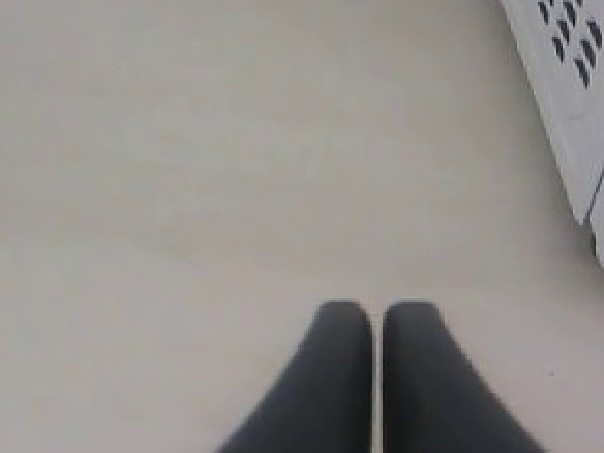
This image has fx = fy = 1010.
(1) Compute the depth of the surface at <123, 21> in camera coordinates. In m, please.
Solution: 0.558 m
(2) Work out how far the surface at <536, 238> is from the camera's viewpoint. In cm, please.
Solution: 44.8 cm
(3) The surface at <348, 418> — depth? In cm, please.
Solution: 8.8 cm
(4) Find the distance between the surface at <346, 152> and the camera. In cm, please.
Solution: 48.5 cm
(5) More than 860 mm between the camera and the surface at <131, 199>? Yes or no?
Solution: No
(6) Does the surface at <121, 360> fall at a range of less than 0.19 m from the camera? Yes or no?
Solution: No
